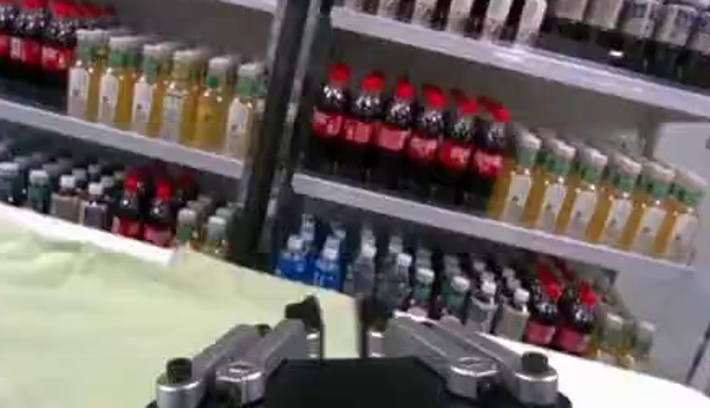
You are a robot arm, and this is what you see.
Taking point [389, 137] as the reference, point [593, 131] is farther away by 0.315 m.
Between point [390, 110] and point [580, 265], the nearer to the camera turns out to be point [390, 110].
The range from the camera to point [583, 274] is 1.360 m.
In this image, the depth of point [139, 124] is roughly 1.163 m.
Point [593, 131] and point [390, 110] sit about 0.649 m from each other.
